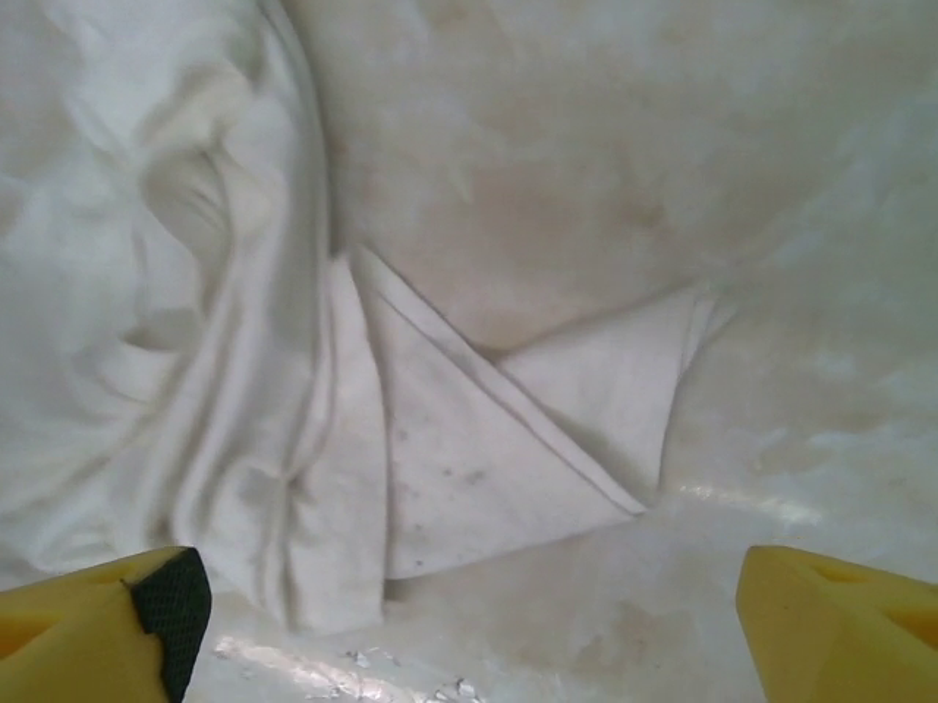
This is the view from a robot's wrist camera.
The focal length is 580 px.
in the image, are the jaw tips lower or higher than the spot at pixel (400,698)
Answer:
higher
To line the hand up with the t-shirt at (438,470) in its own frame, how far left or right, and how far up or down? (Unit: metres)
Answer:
left: 0.013 m; down: 0.082 m
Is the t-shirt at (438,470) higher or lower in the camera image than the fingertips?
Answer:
higher
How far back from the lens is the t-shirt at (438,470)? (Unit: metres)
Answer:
0.253 m
